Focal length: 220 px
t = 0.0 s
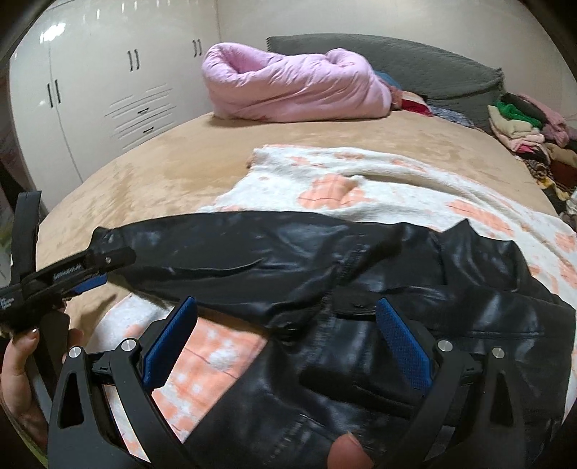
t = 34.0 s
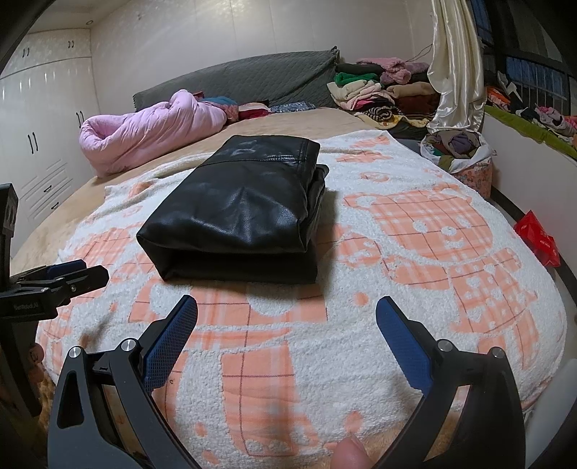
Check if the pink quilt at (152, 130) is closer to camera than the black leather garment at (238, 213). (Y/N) N.
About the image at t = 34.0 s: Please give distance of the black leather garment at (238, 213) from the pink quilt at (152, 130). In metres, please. 1.071 m.
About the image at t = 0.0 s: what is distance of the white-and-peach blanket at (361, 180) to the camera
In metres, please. 0.401 m.
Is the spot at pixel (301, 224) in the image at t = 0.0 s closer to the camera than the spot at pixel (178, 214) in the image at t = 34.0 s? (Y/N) N.
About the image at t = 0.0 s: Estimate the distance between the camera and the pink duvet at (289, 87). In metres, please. 0.706 m.
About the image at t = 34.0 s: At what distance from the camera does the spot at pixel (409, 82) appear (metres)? 1.210 m.
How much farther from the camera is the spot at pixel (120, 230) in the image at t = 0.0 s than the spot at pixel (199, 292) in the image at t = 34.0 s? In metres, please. 0.072 m.
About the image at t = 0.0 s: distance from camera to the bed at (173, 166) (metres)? 0.568 m.
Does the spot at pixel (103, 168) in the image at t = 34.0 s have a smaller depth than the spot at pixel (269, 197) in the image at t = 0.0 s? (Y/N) N.
